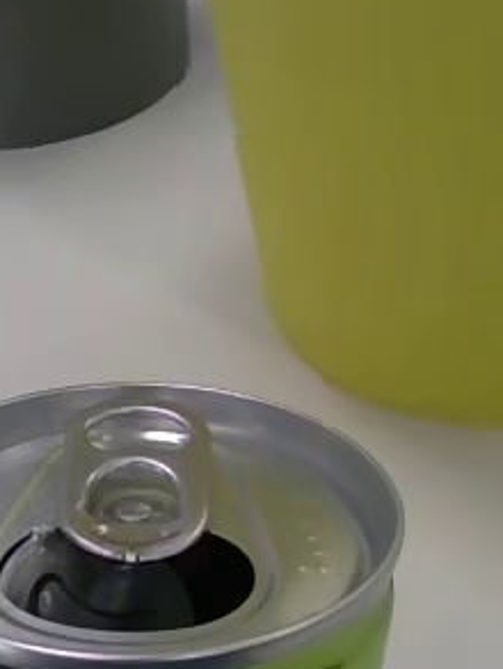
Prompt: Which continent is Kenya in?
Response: Kenya is in Africa.

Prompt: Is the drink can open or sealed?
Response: Open

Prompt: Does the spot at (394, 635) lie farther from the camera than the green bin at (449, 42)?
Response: yes

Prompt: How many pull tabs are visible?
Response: There is one pull tab.

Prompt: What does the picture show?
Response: A metal drink can seen from above on a pale surface, with a large yellow-green container and a dark gray object behind it.

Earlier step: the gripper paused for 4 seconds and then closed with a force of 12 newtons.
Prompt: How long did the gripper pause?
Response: 4 seconds

